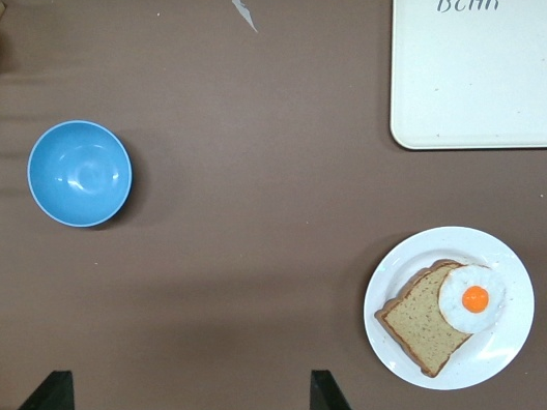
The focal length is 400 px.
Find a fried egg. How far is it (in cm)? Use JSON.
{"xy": [471, 292], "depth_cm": 51.6}
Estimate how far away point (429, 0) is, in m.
0.521
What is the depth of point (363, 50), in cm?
53.0
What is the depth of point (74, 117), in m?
0.551
